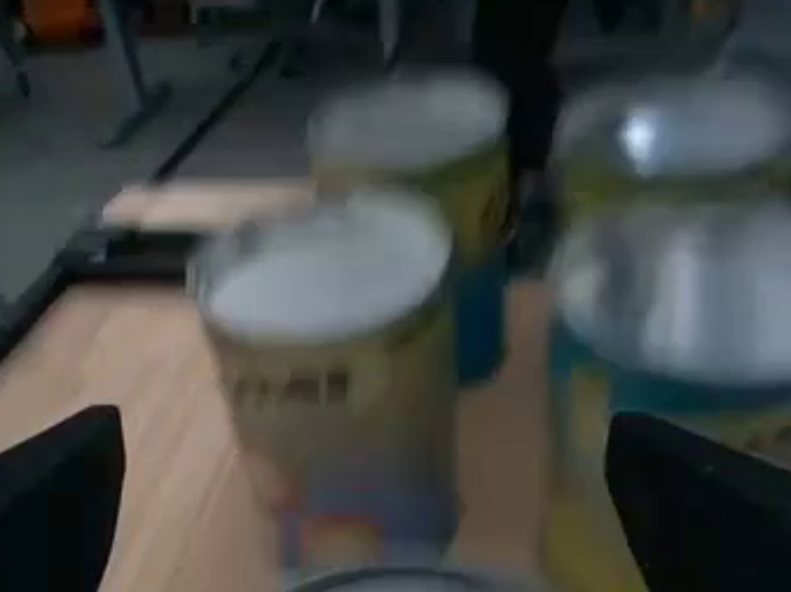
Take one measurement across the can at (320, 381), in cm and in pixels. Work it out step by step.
True size ≈ 5.8 cm
Endpoints: (226, 392), (452, 367)
Size in pixels = √((452 - 226)² + (392 - 367)²) = 227 px
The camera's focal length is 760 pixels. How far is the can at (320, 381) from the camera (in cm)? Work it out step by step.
Distance from the camera = focal length · true size / size in pixels = 760 · 5.8 / 227 = 19.4 cm
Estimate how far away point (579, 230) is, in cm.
17.7
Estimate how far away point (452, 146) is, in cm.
22.3
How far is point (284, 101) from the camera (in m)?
3.39
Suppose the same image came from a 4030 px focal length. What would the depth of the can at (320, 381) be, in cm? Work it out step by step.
Distance from the camera = focal length · true size / size in pixels = 4030 · 5.8 / 227 = 103.0 cm
